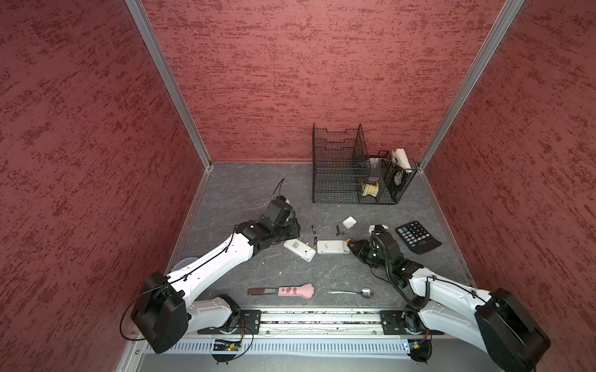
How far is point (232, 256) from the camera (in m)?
0.508
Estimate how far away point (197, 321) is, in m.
0.524
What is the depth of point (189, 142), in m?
1.100
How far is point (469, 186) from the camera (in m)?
0.924
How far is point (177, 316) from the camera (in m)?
0.405
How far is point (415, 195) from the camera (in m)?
1.116
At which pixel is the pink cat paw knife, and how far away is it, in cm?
(306, 291), 79.6 cm
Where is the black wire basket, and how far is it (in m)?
(344, 172), 1.205 m
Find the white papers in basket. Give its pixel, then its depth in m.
(399, 156), 0.998 m
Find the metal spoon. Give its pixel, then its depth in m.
(367, 293), 0.790 m
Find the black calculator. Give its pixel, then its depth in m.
(413, 233), 0.952 m
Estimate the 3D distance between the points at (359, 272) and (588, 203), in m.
0.644
